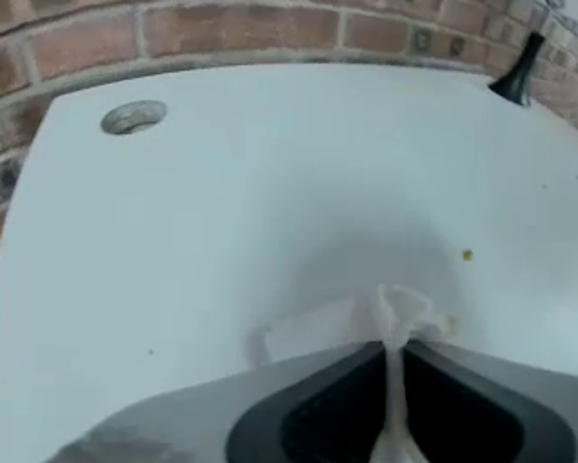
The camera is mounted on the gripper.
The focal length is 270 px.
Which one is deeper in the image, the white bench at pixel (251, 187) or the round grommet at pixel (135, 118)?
the round grommet
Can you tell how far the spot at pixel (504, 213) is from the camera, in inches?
6.7 inches
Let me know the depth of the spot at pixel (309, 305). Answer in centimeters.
13.1 centimeters
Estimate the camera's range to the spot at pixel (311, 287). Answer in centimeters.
13.7 centimeters
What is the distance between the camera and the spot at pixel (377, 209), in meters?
0.170 meters
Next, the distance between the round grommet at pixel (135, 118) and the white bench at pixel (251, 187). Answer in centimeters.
13.9 centimeters
